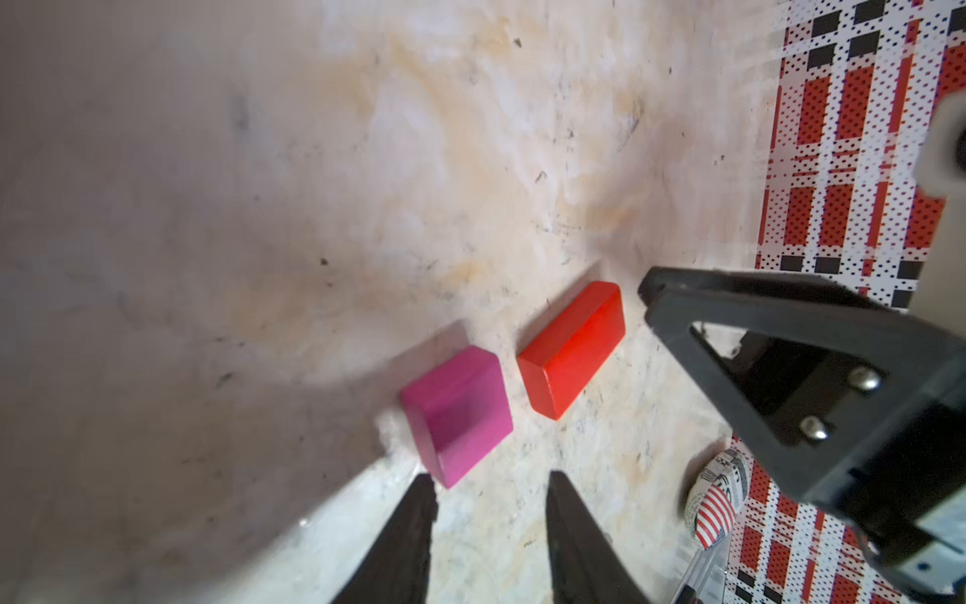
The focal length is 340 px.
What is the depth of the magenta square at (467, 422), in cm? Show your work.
Real size ≈ 3.3 cm
Edge pixels: (434, 368), (487, 454)
Size in the image = sqrt((487 - 434)^2 + (454 - 368)^2) = 101 px
Depth = focal length * real size / size in the image = 340 * 3.3 / 101 = 11.1 cm
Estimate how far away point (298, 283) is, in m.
0.081
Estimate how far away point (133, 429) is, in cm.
6.6
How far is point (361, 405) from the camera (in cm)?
9.7
